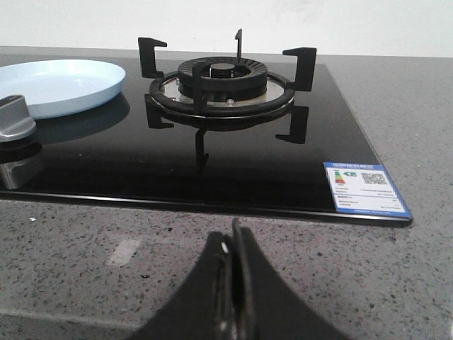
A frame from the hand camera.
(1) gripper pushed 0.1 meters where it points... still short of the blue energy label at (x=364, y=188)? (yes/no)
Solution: yes
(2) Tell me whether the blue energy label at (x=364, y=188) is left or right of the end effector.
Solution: right
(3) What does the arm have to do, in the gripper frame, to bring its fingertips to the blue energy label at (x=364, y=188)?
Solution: right 0.097 meters; down 0.036 meters; forward 0.132 meters
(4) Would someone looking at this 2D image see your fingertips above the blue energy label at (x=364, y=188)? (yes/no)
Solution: no
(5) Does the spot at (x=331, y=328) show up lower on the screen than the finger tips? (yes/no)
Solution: yes
